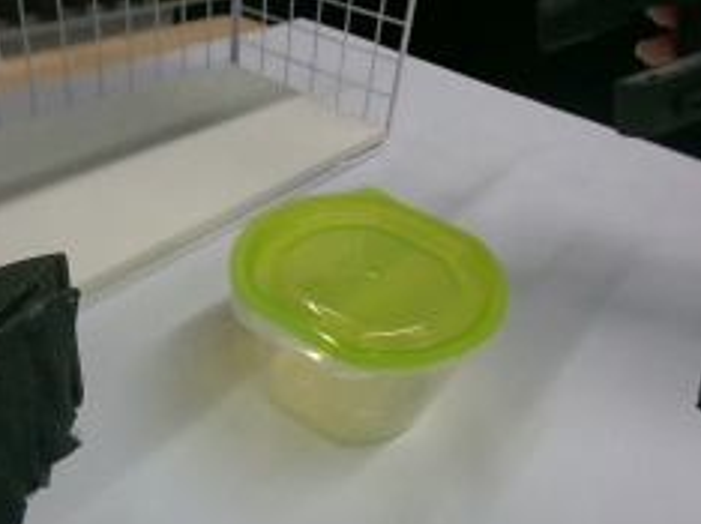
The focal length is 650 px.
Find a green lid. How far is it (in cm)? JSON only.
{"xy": [369, 282], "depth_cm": 26.3}
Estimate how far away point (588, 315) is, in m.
0.348
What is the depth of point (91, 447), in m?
0.240
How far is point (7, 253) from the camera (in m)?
0.302
